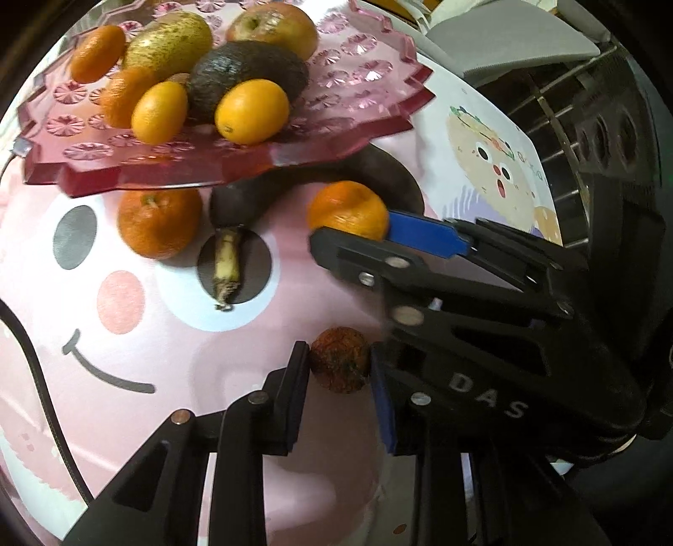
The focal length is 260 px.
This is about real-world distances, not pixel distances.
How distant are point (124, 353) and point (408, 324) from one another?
138 millimetres

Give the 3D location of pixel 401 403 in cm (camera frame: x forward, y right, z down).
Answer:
(7.1, 2.0, 3.6)

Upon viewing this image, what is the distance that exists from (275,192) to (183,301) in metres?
0.073

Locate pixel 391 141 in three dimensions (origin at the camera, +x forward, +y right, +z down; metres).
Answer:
(0.184, 0.046, -0.117)

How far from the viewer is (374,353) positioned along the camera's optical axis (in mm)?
112

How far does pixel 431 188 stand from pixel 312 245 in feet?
0.428

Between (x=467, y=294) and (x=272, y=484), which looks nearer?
(x=467, y=294)

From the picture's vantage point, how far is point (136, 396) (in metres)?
0.098

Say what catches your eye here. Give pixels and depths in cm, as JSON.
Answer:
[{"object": "lychee", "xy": [340, 364], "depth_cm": 10.8}]

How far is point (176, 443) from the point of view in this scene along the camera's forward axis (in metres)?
0.050

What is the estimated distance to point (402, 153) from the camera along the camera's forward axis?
0.610ft

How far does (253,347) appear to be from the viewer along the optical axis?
4.96 inches

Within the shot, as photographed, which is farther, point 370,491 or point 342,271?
point 370,491

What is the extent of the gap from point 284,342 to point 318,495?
0.102 meters

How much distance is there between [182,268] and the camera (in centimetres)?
11.9

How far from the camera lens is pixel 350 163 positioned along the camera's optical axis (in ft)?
0.443

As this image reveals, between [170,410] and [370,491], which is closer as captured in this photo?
[170,410]

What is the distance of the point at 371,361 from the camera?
4.51 inches
